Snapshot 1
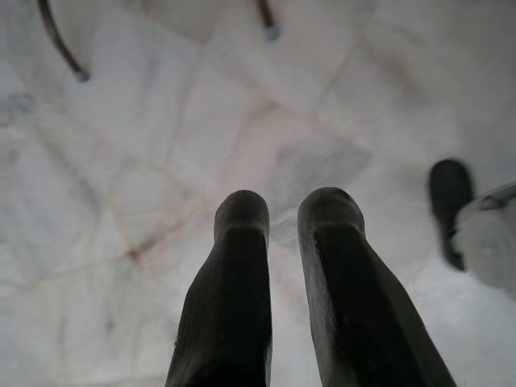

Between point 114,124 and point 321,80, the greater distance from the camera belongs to point 114,124.
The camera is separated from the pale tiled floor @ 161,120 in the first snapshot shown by 72 cm.
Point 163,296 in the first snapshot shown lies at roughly 77 cm from the camera.
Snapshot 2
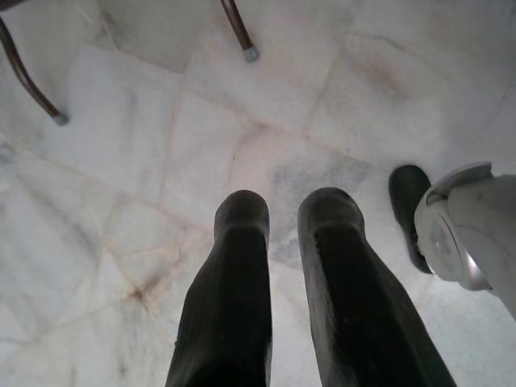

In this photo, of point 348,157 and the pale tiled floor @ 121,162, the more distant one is the pale tiled floor @ 121,162.
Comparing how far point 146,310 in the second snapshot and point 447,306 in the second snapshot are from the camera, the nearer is point 447,306 in the second snapshot.
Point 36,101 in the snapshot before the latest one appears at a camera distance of 84 cm.
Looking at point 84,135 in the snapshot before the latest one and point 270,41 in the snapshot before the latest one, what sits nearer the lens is point 270,41 in the snapshot before the latest one.
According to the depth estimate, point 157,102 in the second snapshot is 68 cm from the camera.
